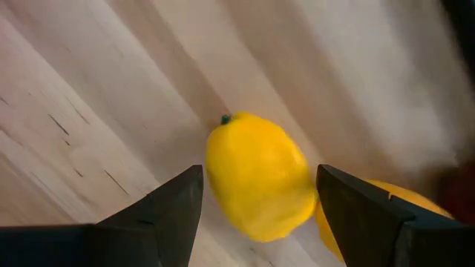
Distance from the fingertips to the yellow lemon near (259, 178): 0.3 inches.
